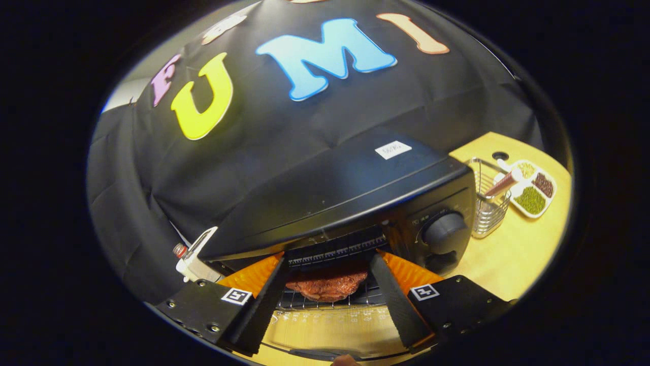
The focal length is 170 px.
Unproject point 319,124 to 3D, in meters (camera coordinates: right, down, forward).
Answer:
(-0.020, -0.187, 0.406)

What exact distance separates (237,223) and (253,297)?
0.545 feet

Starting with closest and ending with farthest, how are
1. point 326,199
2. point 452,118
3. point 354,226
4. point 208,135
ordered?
point 354,226, point 326,199, point 452,118, point 208,135

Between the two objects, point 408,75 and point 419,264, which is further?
point 408,75

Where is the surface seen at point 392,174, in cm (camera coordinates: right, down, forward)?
(5.0, -1.0, 11.7)

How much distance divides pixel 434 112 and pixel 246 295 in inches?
20.55

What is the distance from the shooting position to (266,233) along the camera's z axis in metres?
0.14

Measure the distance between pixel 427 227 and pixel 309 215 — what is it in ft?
0.30

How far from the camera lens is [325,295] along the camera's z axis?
170mm

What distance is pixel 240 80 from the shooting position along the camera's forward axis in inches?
13.23

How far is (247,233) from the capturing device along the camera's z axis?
15.8 centimetres

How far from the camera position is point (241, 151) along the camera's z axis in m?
0.46

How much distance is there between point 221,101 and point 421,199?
0.55 meters

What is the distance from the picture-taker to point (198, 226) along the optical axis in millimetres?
572

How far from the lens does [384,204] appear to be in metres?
0.09

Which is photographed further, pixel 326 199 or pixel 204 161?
pixel 204 161

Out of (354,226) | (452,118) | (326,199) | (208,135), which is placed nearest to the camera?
(354,226)

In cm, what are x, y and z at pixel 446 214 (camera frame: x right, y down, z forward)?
(8.4, 2.2, 9.1)

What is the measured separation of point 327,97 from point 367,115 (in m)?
0.12

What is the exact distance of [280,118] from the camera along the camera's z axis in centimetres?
39.9

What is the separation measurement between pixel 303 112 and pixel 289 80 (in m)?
0.12

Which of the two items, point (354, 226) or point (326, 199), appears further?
point (326, 199)

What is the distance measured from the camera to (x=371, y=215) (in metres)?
0.10
